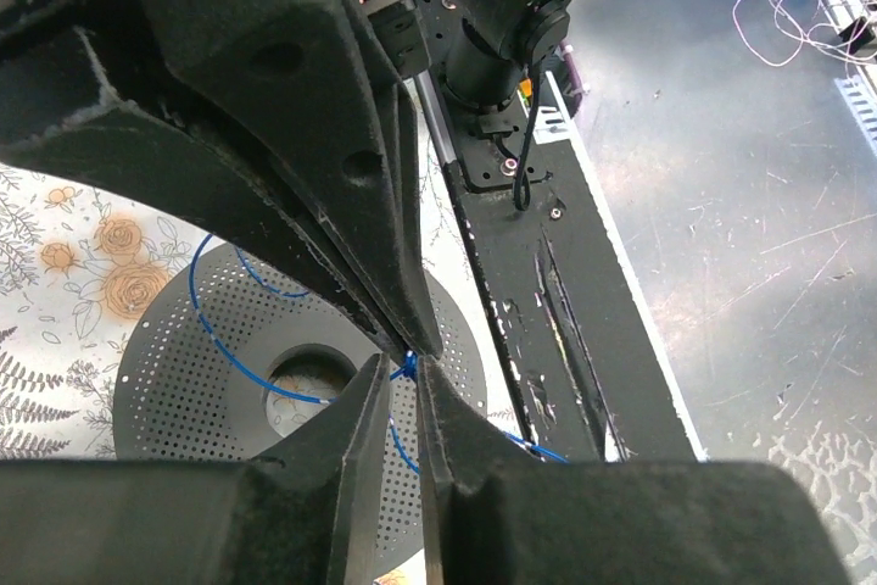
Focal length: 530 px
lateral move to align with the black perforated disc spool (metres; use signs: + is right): -0.112
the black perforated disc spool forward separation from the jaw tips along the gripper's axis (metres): 0.050
